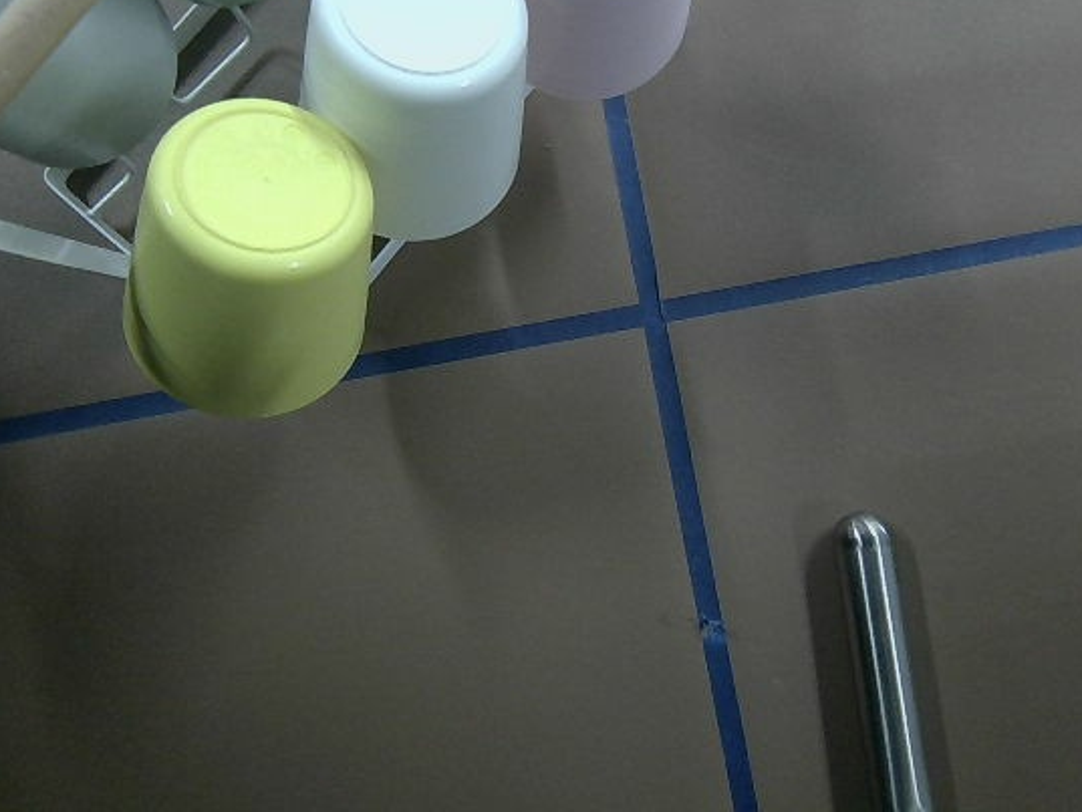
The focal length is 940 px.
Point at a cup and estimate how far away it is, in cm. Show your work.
Location: (250, 256)
Edges: (135, 245), (367, 271)
Apparent size = sqrt((367 - 135)^2 + (271 - 245)^2) = 233 px
True size: about 6.1 cm
Distance = focal length * true size / apparent size = 940 * 6.1 / 233 = 24.6 cm
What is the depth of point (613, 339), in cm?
39.6
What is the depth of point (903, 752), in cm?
37.0
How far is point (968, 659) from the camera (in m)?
0.391
